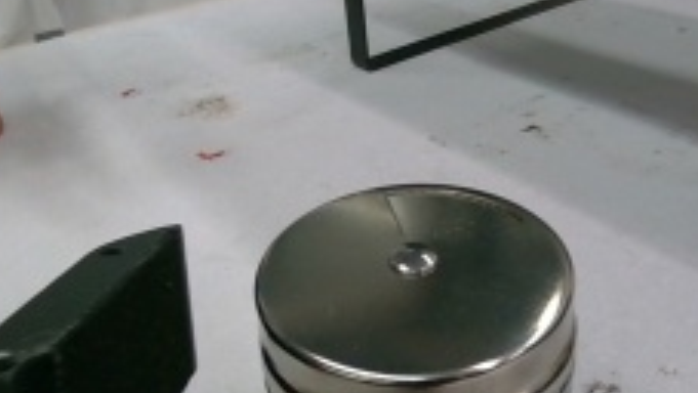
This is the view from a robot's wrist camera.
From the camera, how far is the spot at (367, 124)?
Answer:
The estimated depth of the spot at (367, 124) from the camera is 30.1 centimeters.
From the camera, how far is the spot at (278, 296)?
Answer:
The estimated depth of the spot at (278, 296) from the camera is 8.2 centimeters.
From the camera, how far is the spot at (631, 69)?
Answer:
The estimated depth of the spot at (631, 69) from the camera is 32.7 centimeters.
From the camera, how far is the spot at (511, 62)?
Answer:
The estimated depth of the spot at (511, 62) from the camera is 34.7 centimeters.
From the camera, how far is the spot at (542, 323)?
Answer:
The estimated depth of the spot at (542, 323) from the camera is 7.3 centimeters.
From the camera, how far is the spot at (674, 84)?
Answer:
The estimated depth of the spot at (674, 84) from the camera is 30.5 centimeters.
